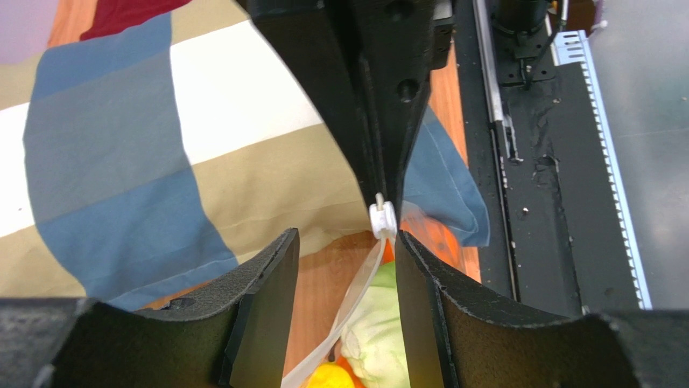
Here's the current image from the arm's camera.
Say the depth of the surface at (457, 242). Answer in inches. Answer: Roughly 15.2 inches.
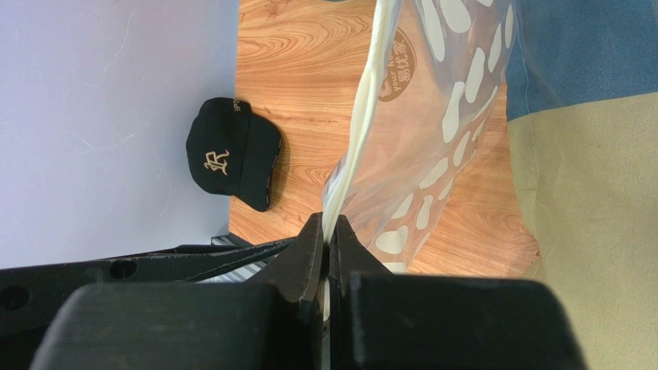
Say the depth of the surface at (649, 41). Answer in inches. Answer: Roughly 6.5 inches.
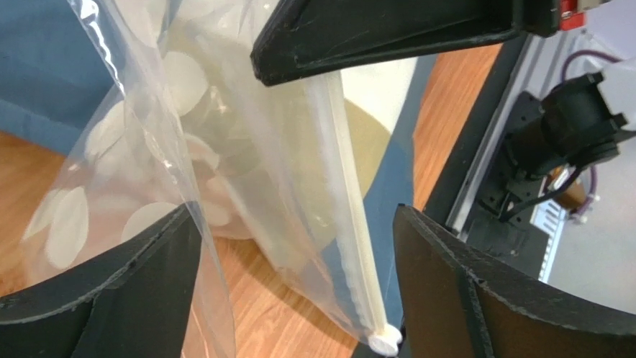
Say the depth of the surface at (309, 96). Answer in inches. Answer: Roughly 6.4 inches.
